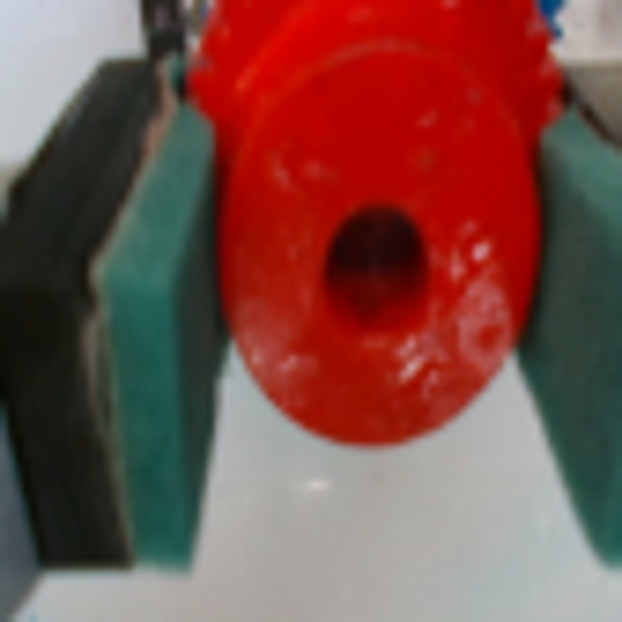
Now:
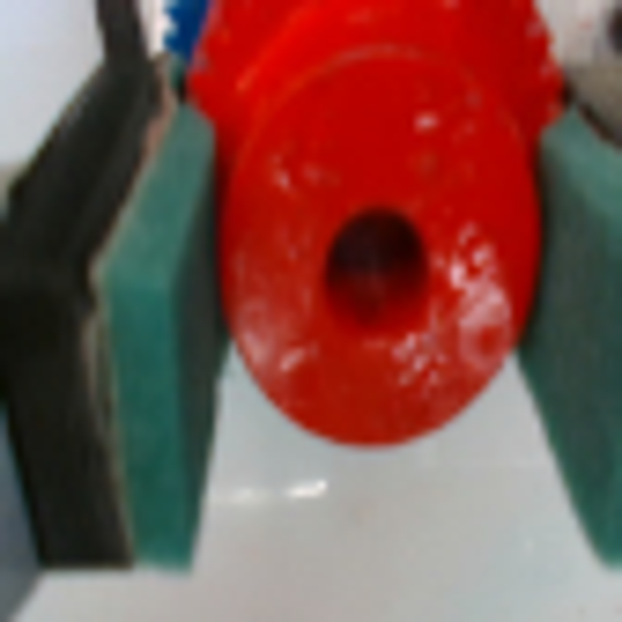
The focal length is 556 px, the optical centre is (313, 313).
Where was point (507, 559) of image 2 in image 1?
[496, 563]
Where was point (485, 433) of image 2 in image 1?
[474, 437]
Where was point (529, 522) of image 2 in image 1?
[519, 527]
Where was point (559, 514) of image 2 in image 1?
[549, 520]
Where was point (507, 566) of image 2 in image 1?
[496, 570]
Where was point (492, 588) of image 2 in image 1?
[481, 592]
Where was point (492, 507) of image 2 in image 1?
[481, 511]
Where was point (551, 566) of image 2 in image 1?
[541, 571]
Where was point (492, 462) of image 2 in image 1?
[482, 467]
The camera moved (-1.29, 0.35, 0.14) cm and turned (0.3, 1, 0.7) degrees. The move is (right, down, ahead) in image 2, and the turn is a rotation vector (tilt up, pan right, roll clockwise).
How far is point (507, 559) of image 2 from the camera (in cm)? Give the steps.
Match in image 1: (496, 563)
Lens distortion: too large to triangulate
Depth ≈ 40.1 cm
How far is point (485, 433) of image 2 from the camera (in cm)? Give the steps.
Match in image 1: (474, 437)
Lens distortion: too large to triangulate
Depth ≈ 37.0 cm
